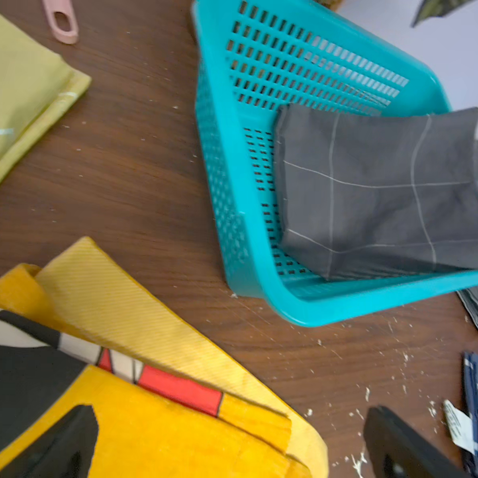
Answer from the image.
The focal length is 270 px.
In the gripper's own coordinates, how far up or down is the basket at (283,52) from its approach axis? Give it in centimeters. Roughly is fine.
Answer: 13 cm up
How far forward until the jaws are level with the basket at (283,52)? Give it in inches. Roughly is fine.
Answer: roughly 10 in
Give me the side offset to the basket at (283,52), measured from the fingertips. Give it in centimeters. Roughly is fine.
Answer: 5 cm to the right
